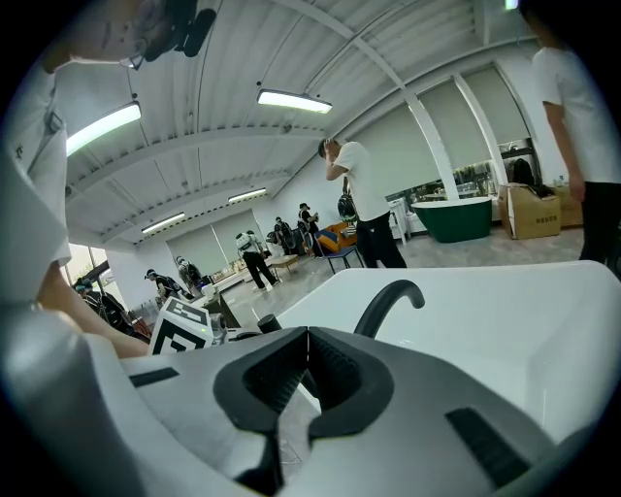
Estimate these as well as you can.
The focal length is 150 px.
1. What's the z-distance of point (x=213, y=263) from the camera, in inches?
149.3 inches.
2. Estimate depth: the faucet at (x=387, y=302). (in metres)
0.139 metres.
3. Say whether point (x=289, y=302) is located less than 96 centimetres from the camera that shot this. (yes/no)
No.
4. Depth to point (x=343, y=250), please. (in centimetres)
208.6 centimetres.
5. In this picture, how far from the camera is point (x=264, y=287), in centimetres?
309.8 centimetres.
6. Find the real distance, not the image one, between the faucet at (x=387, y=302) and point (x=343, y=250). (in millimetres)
1985 millimetres.
